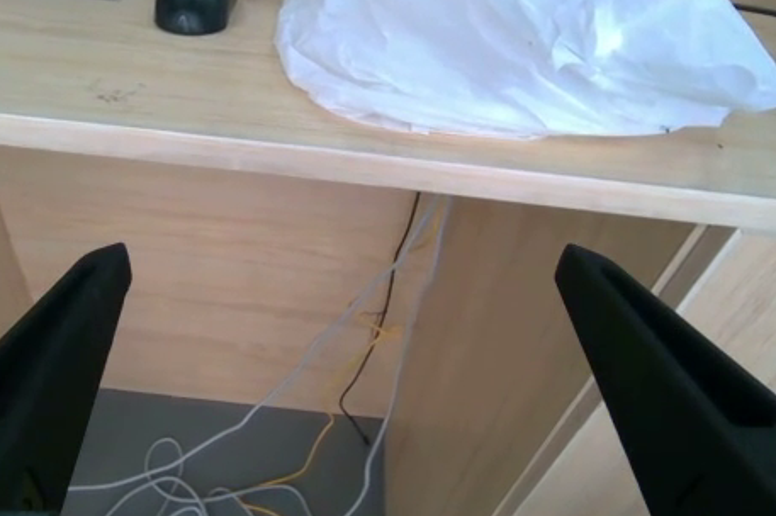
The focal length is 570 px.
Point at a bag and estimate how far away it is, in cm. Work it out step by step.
Location: (483, 51)
Endpoints: (281, 52), (766, 52)
Apparent size = 766 - 281 = 485 px
Physical size ≈ 23.2 cm
Depth = focal length * physical size / apparent size = 570 * 23.2 / 485 = 27.3 cm
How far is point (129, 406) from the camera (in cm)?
121.7
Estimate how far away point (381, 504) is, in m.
1.11
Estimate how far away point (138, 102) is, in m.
0.29
